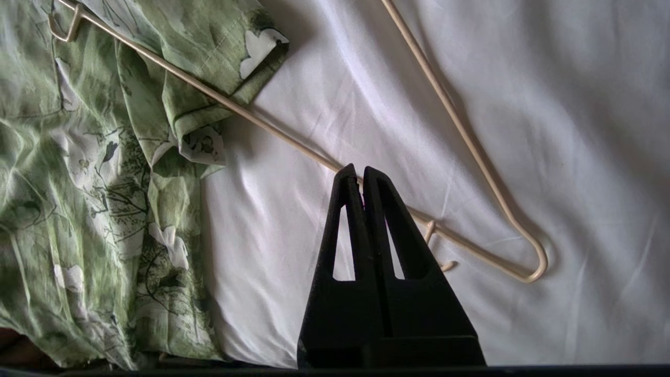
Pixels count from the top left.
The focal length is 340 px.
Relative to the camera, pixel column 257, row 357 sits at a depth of 13.2 in.
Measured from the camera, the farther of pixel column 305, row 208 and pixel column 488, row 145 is pixel column 305, row 208.
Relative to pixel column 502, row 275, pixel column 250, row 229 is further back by 2.0 in.
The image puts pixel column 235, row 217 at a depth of 10.2 in.
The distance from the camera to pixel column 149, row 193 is 10.3 in.
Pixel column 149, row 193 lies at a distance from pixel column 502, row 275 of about 10.1 in.
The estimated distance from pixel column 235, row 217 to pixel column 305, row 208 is 2.4 in.
